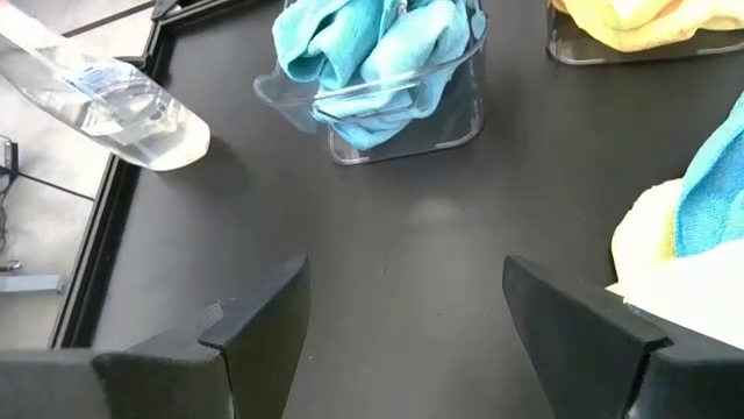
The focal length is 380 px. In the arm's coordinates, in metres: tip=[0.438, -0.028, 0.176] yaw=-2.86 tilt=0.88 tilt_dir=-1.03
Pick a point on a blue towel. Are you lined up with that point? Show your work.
Blue towel: pixel (709, 222)
Spot straight below the gripper: (467, 356)
Error right in the picture ~ 0.144 m
Error up in the picture ~ 0.058 m
Picture right, in the arm's axes = (cos(yaw), sin(yaw)) = (cos(-2.86), sin(-2.86)) = (-0.961, -0.278)
Picture up, in the arm's axes = (-sin(yaw), cos(yaw)) = (0.278, -0.961)
Move = error right * picture right + error up * picture up = 0.144 * (-0.961, -0.278) + 0.058 * (0.278, -0.961) = (-0.122, -0.096) m
Target = tip + move = (0.438, -0.028) + (-0.122, -0.096) = (0.316, -0.124) m
Length of the move = sqrt((-0.122)**2 + (-0.096)**2) = 0.155 m
Lined up (within 0.02 m)? 0.155 >= 0.02, so no
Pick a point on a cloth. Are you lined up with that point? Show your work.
Cloth: pixel (634, 25)
Spot straight below the gripper: (467, 356)
Error right in the picture ~ 0.147 m
Error up in the picture ~ 0.210 m
Picture right, in the arm's axes = (cos(yaw), sin(yaw)) = (cos(-2.86), sin(-2.86)) = (-0.961, -0.278)
Picture up, in the arm's axes = (-sin(yaw), cos(yaw)) = (0.278, -0.961)
Move = error right * picture right + error up * picture up = 0.147 * (-0.961, -0.278) + 0.210 * (0.278, -0.961) = (-0.083, -0.243) m
Target = tip + move = (0.438, -0.028) + (-0.083, -0.243) = (0.355, -0.271) m
Length of the move = sqrt((-0.083)**2 + (-0.243)**2) = 0.257 m
Lined up (within 0.02 m)? 0.257 >= 0.02, so no
